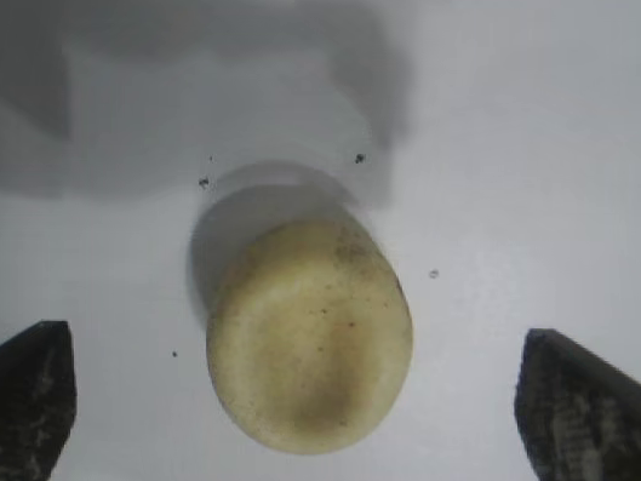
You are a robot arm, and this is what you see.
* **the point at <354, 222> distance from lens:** 19.0 cm
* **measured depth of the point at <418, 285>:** 19.4 cm
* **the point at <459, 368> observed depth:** 20.0 cm
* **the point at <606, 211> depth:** 19.2 cm
